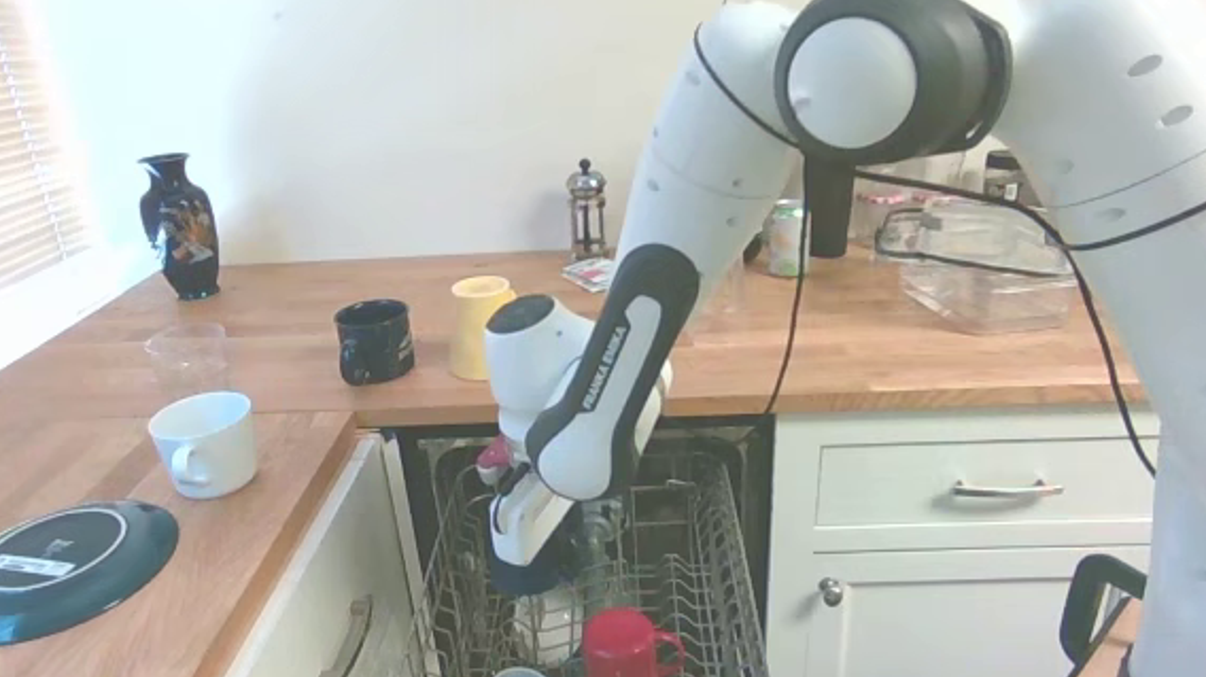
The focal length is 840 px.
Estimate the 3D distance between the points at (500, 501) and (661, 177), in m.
0.37
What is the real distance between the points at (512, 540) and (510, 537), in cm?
0.3
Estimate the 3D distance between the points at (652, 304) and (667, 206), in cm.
7.4
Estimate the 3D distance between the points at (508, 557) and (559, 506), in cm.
7.9
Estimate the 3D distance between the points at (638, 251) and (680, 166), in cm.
7.1
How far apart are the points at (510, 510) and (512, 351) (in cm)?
16.9
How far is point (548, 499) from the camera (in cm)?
88.5
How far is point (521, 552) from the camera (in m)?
0.85
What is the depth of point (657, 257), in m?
0.63
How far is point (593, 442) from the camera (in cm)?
70.4
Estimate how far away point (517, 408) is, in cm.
81.3
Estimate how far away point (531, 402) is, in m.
0.81
